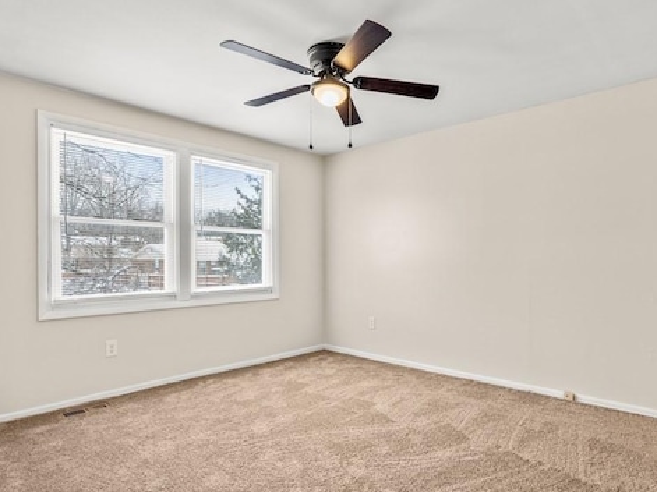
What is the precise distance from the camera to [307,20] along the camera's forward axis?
2291mm

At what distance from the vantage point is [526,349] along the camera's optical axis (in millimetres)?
3485

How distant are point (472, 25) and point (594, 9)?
605mm

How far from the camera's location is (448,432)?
2.70 metres

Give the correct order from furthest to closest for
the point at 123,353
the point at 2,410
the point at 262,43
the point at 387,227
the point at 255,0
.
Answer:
the point at 387,227 > the point at 123,353 > the point at 2,410 > the point at 262,43 > the point at 255,0

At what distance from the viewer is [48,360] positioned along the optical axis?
10.8 feet

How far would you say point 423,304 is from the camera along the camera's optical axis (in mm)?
4250

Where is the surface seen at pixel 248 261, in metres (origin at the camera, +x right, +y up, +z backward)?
(-0.84, -0.16, -4.70)

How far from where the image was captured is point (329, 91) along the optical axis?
243 cm

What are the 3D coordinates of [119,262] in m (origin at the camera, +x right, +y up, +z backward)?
(-1.72, -0.14, -3.72)

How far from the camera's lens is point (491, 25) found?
2.28m

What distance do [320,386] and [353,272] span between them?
154cm

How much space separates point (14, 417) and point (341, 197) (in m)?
3.50

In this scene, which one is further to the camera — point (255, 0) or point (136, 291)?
point (136, 291)

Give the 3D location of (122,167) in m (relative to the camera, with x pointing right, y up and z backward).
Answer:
(-1.71, 0.65, -3.76)

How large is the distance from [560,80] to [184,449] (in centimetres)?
345

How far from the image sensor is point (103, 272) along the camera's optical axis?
11.9 feet

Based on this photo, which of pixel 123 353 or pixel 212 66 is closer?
pixel 212 66

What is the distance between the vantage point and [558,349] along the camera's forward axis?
3.30m

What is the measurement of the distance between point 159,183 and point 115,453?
2.28m

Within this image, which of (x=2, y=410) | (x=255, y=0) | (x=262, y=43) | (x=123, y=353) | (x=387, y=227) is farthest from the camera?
(x=387, y=227)

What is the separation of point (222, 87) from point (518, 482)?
3136 mm
